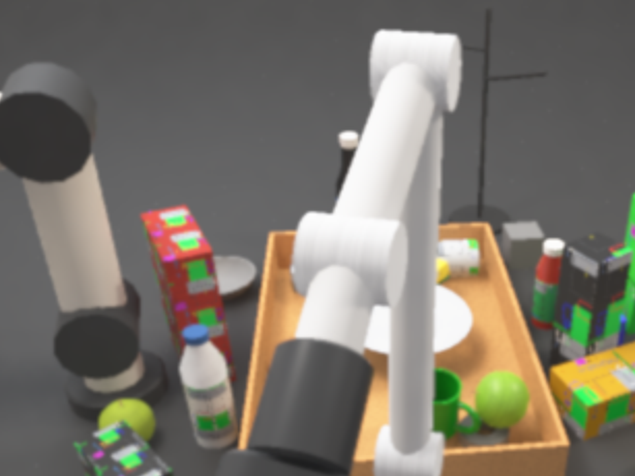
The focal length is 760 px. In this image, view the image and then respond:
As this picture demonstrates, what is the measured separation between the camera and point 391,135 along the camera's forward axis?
53.5 centimetres

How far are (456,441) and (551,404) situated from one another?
14.3 cm

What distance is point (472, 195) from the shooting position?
1686mm

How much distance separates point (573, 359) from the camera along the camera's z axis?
3.512ft

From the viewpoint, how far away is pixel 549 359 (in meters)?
1.141

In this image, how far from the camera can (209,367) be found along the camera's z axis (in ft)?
3.219

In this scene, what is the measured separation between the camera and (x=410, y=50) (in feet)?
1.916

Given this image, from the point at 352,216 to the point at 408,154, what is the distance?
0.074 metres

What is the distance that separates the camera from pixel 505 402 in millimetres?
939

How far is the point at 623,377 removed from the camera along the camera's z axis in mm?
987

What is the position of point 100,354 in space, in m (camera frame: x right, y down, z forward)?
(-0.286, 0.158, 1.061)

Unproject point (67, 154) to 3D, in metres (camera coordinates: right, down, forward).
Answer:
(-0.277, -0.090, 0.937)
